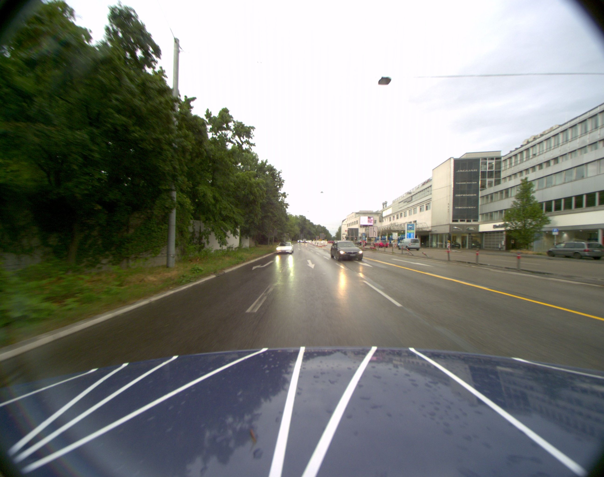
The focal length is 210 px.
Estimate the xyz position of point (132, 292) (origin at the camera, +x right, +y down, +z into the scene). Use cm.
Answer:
(-495, 150, 614)

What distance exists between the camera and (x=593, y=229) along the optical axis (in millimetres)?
23679

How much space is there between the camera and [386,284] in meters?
7.76

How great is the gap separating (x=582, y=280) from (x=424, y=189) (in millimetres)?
55577

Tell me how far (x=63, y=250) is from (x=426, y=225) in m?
63.8

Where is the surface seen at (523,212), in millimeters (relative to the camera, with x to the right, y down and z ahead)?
(29537, -3849, 28473)

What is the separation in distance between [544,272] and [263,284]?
541 inches

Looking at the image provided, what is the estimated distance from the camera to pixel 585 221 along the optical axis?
24272 mm

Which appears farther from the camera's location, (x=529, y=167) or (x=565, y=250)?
(x=529, y=167)

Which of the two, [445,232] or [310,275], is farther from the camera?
[445,232]

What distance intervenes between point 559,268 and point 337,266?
12.6 meters

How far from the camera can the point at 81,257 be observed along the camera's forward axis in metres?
8.67

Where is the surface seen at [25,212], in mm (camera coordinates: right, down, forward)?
(-9500, -987, 7249)

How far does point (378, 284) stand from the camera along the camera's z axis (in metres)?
7.76

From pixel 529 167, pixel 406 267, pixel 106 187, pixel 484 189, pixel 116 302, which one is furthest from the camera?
pixel 484 189

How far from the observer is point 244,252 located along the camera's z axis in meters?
22.3

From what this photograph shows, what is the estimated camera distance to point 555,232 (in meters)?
26.2

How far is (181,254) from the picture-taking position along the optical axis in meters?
12.4

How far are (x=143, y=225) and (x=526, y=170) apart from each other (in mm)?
55507

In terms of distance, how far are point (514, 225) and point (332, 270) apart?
33274mm

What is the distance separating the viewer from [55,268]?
6922mm

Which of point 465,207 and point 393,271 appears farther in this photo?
point 465,207

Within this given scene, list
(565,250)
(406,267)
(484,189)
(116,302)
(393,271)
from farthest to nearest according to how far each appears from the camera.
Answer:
1. (484,189)
2. (565,250)
3. (406,267)
4. (393,271)
5. (116,302)
